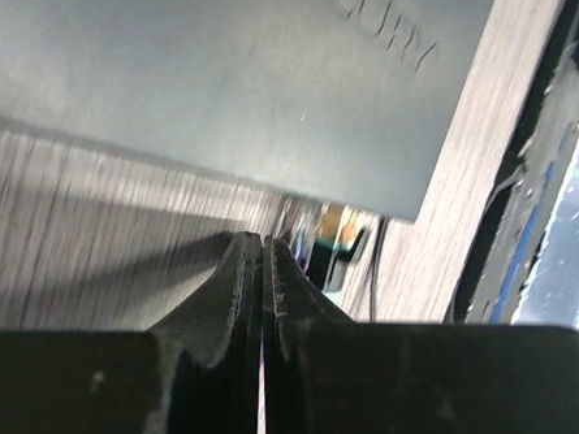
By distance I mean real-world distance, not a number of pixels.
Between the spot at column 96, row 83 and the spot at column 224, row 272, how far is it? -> About 2.0 in, straight-line.
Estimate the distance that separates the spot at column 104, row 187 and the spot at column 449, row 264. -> That's roughly 8.9 in.
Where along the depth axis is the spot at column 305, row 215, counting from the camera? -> Its depth is about 6.6 in.
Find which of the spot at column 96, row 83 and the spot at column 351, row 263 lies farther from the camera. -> The spot at column 351, row 263, it's more distant.
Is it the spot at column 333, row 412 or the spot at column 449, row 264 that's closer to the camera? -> The spot at column 333, row 412 is nearer.
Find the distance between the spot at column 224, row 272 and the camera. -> Its depth is about 4.4 in.
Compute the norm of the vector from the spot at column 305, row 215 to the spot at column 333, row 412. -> Close to 5.4 in.
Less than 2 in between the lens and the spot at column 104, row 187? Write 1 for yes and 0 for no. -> 0
